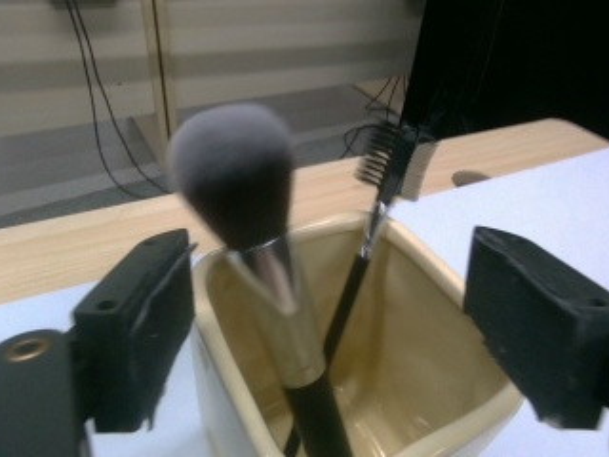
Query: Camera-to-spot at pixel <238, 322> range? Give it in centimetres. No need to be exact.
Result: 15 cm
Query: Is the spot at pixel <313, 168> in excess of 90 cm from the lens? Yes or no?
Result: no
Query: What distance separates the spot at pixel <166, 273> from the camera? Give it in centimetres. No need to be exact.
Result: 8 cm
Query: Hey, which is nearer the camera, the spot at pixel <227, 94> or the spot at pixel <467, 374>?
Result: the spot at pixel <467, 374>
